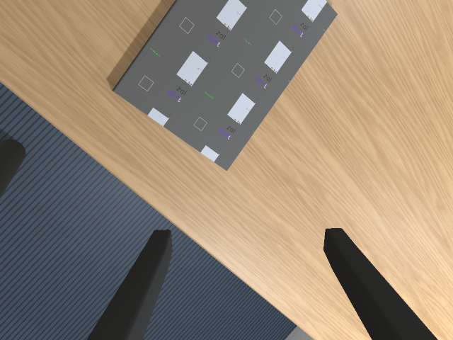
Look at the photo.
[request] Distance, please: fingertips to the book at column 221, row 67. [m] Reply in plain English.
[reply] The distance from the fingertips to the book at column 221, row 67 is 0.292 meters.
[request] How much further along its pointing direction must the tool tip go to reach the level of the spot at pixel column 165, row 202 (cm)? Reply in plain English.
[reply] Along where the gripper points, the separation between its tips and the spot at pixel column 165, row 202 is 25.8 centimeters.
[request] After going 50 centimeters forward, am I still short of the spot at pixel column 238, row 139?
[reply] No
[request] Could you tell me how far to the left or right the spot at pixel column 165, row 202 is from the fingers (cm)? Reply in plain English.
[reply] The left/right displacement of the spot at pixel column 165, row 202 relative to the tool tip is 8.5 centimeters to the left.
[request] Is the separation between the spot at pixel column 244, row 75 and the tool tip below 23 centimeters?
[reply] No
